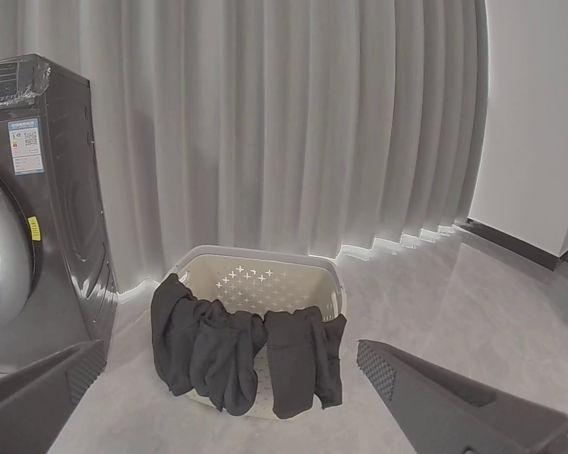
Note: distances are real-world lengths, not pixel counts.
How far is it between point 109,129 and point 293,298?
0.804m

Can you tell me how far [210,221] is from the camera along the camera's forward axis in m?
1.069

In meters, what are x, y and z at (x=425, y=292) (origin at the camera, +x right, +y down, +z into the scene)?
(0.636, 0.296, 1.179)

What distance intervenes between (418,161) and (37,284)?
67.28 inches

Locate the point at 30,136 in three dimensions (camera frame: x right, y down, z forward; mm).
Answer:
(-479, -170, 366)

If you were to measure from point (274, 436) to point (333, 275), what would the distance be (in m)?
0.418

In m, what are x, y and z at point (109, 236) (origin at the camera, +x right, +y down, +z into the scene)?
(-0.626, 0.044, 0.861)

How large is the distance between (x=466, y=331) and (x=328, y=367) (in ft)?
2.623

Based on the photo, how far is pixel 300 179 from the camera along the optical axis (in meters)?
1.166

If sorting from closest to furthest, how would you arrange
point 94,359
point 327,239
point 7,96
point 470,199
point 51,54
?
point 94,359
point 7,96
point 51,54
point 327,239
point 470,199

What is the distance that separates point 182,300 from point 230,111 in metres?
0.710

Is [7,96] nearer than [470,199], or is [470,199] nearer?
[7,96]

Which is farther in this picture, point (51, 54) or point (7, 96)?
point (51, 54)

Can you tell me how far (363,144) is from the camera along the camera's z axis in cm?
127.2

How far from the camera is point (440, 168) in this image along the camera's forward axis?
1.555 m

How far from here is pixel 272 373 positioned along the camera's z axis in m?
0.433

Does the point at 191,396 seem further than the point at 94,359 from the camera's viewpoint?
Yes

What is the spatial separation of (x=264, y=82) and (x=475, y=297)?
129.2cm

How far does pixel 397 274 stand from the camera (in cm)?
131.9

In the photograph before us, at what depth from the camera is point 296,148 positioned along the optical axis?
1.117 meters

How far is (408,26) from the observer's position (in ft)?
3.712

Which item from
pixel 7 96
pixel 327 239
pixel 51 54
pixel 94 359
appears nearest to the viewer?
pixel 94 359

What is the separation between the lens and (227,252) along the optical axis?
2.365ft
